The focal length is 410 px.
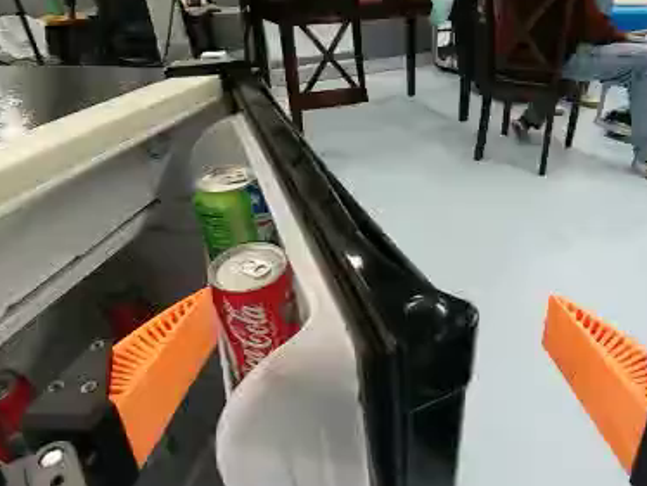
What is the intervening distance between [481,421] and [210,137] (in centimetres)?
86.9

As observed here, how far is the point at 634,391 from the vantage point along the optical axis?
0.357 ft

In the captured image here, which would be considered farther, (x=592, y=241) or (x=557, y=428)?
(x=592, y=241)

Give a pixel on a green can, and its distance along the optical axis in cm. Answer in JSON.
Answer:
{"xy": [229, 213], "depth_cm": 41.4}

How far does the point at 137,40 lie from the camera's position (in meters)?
2.460

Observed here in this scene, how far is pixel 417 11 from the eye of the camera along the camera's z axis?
2.144 metres

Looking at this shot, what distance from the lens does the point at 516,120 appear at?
2.317 m

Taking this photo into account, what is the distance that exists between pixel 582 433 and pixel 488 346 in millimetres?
298

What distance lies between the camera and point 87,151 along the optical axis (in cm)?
35.3

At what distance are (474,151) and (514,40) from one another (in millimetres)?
665

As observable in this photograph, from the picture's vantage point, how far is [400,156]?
2.281m

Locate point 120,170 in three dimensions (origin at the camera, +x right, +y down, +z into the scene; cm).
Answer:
(-22.1, -8.1, 48.7)

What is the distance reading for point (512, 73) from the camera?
1826mm

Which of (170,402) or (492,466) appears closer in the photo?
(170,402)

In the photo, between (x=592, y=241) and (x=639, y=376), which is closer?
(x=639, y=376)

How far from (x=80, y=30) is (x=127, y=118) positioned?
2.719 meters

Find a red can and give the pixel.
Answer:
(253, 310)

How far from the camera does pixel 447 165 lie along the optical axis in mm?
2130

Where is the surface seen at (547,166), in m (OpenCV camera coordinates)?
(1.171, -0.392, 1.990)
